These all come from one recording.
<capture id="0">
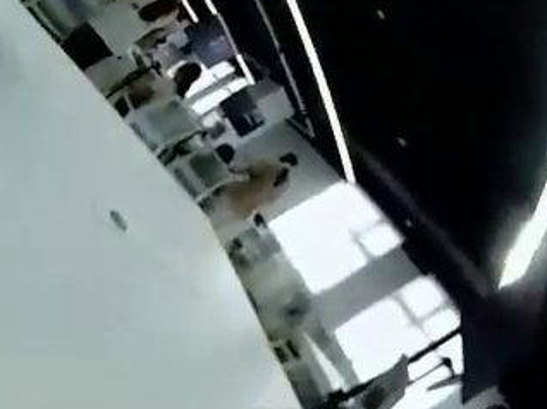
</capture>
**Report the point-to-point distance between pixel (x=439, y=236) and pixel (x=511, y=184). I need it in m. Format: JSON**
{"estimate_m": 1.65}

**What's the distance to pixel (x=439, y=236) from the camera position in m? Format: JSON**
{"estimate_m": 4.34}

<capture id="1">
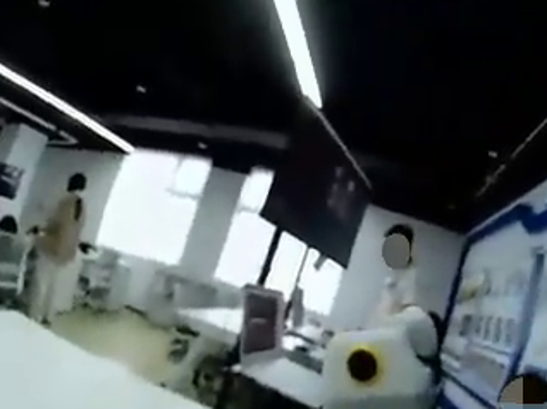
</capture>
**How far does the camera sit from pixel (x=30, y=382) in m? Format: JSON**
{"estimate_m": 0.60}

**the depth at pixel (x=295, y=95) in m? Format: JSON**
{"estimate_m": 3.67}

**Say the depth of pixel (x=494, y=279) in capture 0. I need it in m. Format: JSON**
{"estimate_m": 3.76}

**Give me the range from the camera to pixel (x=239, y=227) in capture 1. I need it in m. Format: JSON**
{"estimate_m": 5.07}

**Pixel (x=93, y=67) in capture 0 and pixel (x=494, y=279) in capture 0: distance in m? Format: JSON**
{"estimate_m": 4.65}

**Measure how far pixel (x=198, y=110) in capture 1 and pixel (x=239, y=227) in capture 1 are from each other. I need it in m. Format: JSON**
{"estimate_m": 1.71}

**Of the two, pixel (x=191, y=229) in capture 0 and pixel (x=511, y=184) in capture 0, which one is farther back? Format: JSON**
{"estimate": "pixel (x=511, y=184) in capture 0"}

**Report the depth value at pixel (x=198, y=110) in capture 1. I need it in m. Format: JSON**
{"estimate_m": 4.45}

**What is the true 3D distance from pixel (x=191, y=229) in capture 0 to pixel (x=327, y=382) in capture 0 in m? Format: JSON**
{"estimate_m": 1.61}

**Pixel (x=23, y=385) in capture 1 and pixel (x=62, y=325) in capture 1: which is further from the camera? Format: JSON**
{"estimate": "pixel (x=62, y=325) in capture 1"}

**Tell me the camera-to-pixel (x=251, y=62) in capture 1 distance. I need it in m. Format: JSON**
{"estimate_m": 3.26}

